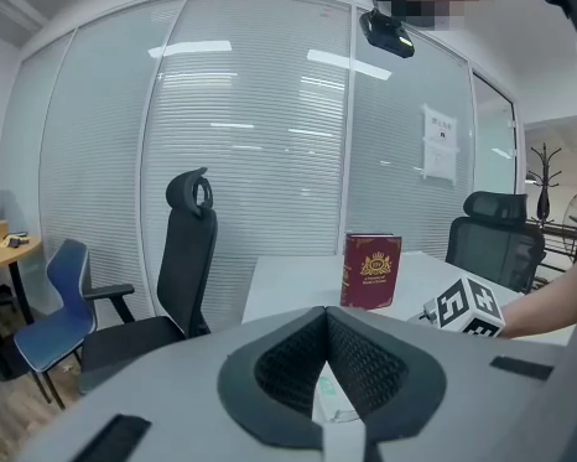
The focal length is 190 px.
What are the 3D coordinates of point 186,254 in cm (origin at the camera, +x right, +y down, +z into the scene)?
(-33.6, 7.9, 60.1)

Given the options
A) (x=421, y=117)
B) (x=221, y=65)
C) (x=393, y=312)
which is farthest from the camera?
(x=421, y=117)

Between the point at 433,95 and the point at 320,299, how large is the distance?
140.0 cm

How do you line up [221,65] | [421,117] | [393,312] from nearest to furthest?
[393,312] < [221,65] < [421,117]

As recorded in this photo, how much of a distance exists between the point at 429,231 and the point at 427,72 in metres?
1.101

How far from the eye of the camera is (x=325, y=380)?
0.260 meters

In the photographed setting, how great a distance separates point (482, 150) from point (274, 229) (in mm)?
1730

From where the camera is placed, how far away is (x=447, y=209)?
97.9 cm

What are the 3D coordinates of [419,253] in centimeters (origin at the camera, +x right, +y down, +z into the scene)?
(78.1, 15.0, 95.9)

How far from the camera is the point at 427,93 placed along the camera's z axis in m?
0.803

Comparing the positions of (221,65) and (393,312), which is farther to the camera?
(221,65)

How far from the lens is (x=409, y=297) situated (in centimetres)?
52.6

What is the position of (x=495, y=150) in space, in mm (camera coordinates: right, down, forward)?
(1809, -701, 944)

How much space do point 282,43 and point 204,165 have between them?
76.7cm

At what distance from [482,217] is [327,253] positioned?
2.729 feet

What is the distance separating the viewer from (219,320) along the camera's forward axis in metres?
1.019

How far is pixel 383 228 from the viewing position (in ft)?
3.196

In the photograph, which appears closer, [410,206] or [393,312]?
[393,312]

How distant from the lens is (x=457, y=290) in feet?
0.564

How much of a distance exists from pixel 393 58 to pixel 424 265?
1.249 meters

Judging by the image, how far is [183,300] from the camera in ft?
1.889

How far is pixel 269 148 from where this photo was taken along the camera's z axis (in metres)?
0.859
